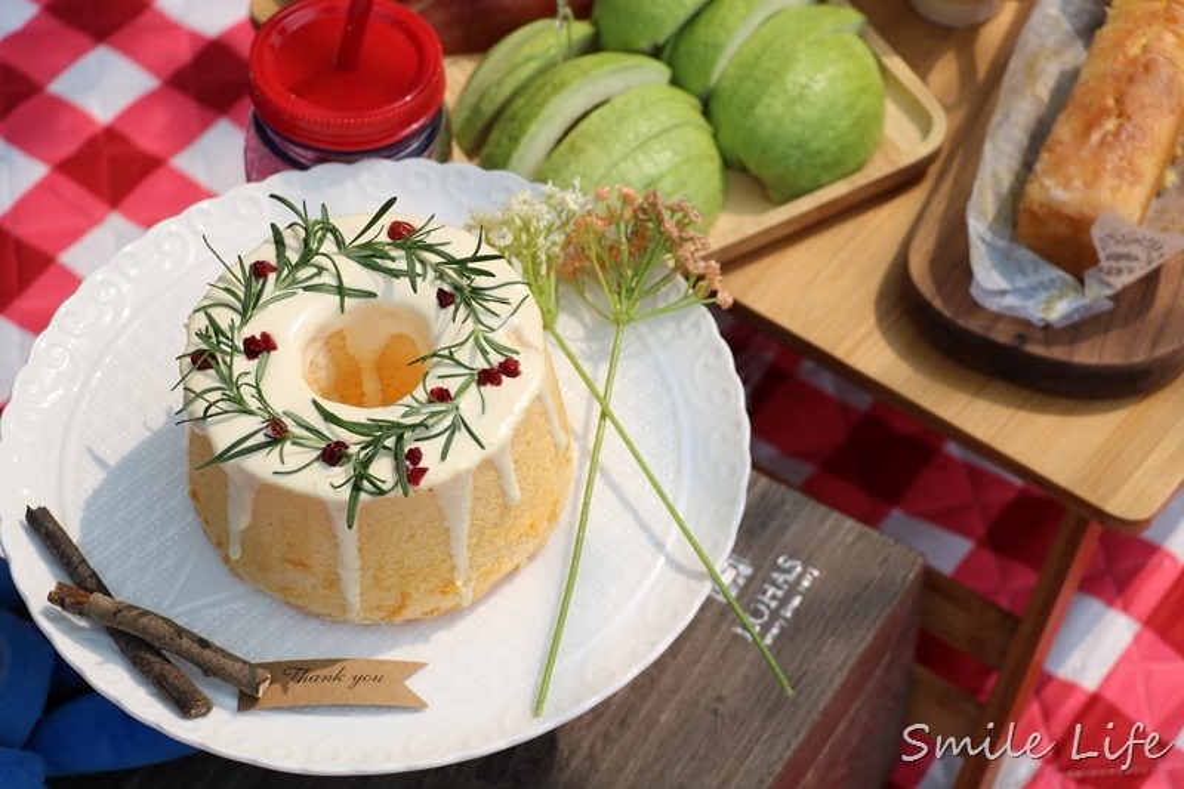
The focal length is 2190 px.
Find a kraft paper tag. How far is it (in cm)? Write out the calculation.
Location: (336, 684)
Edges: (239, 695), (425, 665)
Apparent size = sqrt((425 - 239)^2 + (695 - 665)^2) = 188 px
Actual size: about 7.6 cm
Depth = focal length * actual size / apparent size = 2190 * 7.6 / 188 = 88.5 cm
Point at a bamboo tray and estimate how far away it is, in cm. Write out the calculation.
Location: (819, 205)
Edges: (459, 160), (934, 156)
Apparent size = sqrt((934 - 459)^2 + (160 - 156)^2) = 475 px
Actual size: about 25.7 cm
Depth = focal length * actual size / apparent size = 2190 * 25.7 / 475 = 118.5 cm
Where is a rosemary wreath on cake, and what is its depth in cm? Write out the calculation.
Location: (326, 277)
Edges: (181, 378), (518, 307)
Apparent size = sqrt((518 - 181)^2 + (378 - 307)^2) = 344 px
Actual size: about 14.0 cm
Depth = focal length * actual size / apparent size = 2190 * 14.0 / 344 = 89.1 cm
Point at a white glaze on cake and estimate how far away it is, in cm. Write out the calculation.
Location: (299, 395)
Edges: (193, 428), (548, 366)
Apparent size = sqrt((548 - 193)^2 + (428 - 366)^2) = 360 px
Actual size: about 14.7 cm
Depth = focal length * actual size / apparent size = 2190 * 14.7 / 360 = 89.4 cm
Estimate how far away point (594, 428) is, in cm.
97.1
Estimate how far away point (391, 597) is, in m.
0.904
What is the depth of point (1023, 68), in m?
1.208
